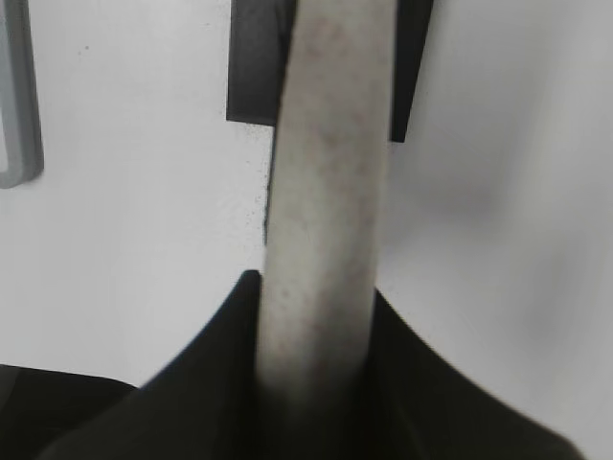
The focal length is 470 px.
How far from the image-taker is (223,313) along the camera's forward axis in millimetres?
97

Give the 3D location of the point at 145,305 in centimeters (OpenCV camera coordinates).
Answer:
(-8.5, 4.9, 24.7)

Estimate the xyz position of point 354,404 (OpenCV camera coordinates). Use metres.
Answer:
(0.009, 0.035, 0.087)

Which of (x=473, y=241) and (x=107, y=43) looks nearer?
(x=107, y=43)

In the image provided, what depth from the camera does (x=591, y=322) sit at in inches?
9.67

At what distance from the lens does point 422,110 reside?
0.20 metres

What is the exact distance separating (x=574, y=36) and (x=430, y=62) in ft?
0.18

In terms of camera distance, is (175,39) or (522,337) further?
(522,337)

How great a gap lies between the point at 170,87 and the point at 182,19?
0.090 feet

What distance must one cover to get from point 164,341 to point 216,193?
0.10 meters

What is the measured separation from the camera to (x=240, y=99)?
0.20 meters

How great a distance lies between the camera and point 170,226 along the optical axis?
0.23 meters

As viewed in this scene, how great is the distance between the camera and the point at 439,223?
0.729 feet

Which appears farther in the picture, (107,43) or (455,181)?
(455,181)

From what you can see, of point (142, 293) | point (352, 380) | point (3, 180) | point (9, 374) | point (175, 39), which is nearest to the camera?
point (352, 380)

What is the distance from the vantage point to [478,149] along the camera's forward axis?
206mm

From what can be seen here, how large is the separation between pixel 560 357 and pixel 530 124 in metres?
0.14

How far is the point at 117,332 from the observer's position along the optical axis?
25.5 centimetres

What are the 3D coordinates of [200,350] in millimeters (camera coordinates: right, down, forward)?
(-19, 24, 83)

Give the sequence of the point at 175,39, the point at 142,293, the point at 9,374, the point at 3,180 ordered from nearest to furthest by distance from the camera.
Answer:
the point at 175,39
the point at 3,180
the point at 142,293
the point at 9,374

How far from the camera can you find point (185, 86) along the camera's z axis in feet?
0.65

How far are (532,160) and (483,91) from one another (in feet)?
0.13

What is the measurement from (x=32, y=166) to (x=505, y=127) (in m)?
0.21
